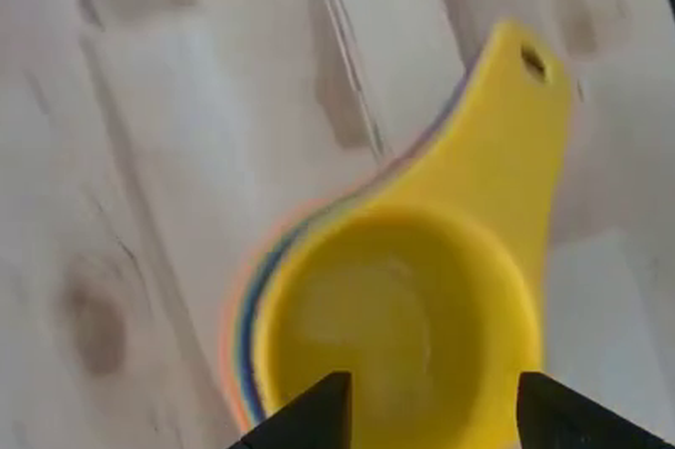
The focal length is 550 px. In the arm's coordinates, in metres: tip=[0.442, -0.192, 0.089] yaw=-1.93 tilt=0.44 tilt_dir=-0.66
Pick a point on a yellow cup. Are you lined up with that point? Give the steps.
Yellow cup: pixel (389, 340)
Spot straight below the gripper: (411, 384)
Error right in the picture: about -0.006 m
Error up in the picture: about 0.012 m
Picture right, in the arm's axes = (cos(yaw), sin(yaw)) = (cos(-1.93), sin(-1.93)) = (-0.352, -0.936)
Picture up, in the arm's axes = (-sin(yaw), cos(yaw)) = (0.936, -0.352)
Move = error right * picture right + error up * picture up = -0.006 * (-0.352, -0.936) + 0.012 * (0.936, -0.352) = (0.013, 0.001) m
Goal = tip + move = (0.442, -0.192) + (0.013, 0.001) = (0.455, -0.191) m
Distance to move = sqrt(0.013^2 + 0.001^2) = 0.013 m
Lined up (within 0.02 m)? 0.013 < 0.02, so yes
